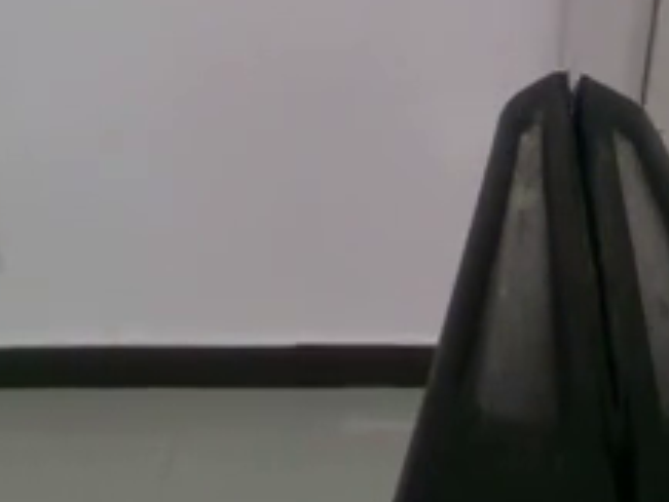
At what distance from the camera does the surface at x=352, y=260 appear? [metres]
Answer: It's about 0.919 m away.
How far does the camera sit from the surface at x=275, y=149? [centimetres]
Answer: Around 82.8 cm.
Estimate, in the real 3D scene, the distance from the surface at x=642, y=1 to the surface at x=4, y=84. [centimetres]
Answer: They're about 55.1 cm apart.
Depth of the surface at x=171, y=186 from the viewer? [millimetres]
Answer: Looks like 870 mm.
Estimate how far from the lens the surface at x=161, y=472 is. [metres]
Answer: I'd say 1.012 m.
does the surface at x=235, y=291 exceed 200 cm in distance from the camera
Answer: No.
